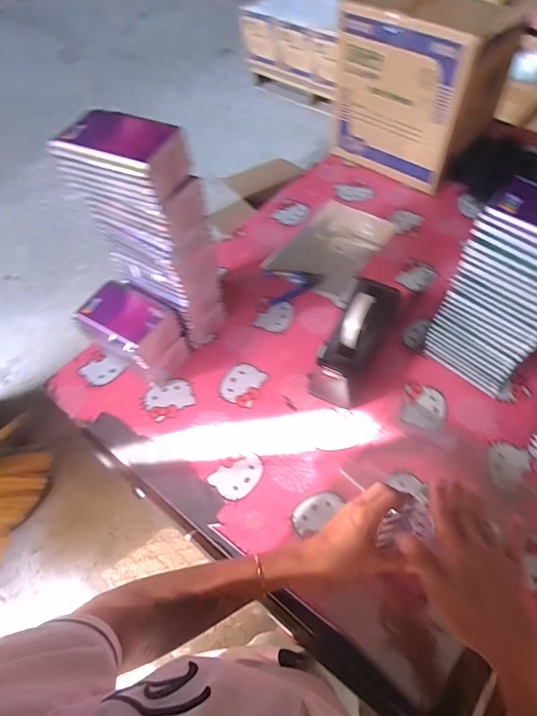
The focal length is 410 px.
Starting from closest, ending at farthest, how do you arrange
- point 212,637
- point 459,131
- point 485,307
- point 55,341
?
point 485,307 → point 459,131 → point 212,637 → point 55,341

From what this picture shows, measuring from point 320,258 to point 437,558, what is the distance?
64.1cm

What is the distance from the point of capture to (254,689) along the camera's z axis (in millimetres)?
253

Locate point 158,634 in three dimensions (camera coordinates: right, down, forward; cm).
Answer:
(-10.6, 26.9, 38.8)

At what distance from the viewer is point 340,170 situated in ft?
3.400

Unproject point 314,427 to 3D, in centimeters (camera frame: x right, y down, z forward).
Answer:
(7.4, 11.3, 64.3)

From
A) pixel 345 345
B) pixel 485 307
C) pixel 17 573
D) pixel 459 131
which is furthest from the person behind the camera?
pixel 17 573

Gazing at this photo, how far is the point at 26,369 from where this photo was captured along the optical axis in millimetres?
1989

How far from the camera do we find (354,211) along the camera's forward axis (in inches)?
35.83

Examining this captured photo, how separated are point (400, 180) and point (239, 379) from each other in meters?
0.639

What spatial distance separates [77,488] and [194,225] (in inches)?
50.67

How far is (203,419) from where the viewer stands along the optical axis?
671 mm

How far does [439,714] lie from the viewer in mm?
433

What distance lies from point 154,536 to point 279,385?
103.5 cm

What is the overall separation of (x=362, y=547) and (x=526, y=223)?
1.342 feet

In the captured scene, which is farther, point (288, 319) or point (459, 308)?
point (288, 319)

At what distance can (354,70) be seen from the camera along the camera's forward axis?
2.857 feet

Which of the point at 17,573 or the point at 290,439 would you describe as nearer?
the point at 290,439

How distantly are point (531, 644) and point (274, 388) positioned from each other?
0.478 meters

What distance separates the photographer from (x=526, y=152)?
3.336ft

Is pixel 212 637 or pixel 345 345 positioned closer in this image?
pixel 345 345

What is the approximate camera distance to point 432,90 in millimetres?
811

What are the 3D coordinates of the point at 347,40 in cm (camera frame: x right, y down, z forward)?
(15.6, -61.4, 83.7)
